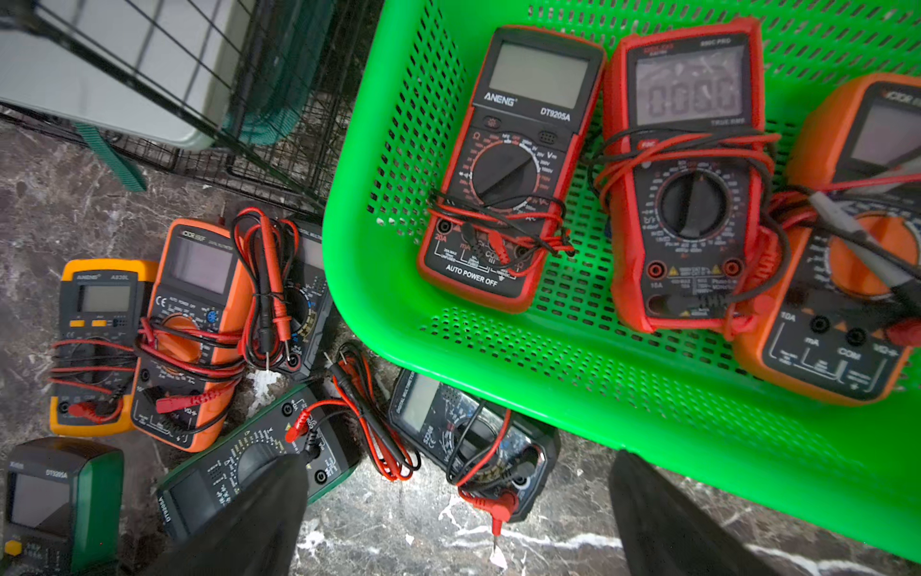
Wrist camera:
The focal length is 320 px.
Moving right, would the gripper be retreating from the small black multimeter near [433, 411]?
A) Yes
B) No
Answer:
A
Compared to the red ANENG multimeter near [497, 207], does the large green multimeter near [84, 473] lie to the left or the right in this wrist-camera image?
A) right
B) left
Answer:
B
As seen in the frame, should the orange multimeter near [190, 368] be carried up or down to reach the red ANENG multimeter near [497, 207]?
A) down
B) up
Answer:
B
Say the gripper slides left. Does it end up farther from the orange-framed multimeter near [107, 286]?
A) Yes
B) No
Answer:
B
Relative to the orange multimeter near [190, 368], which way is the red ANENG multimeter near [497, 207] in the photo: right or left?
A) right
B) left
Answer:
A
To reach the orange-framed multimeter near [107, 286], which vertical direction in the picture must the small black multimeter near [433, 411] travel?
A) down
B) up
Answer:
B
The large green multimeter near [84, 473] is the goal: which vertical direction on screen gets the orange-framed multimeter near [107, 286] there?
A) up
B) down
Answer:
B
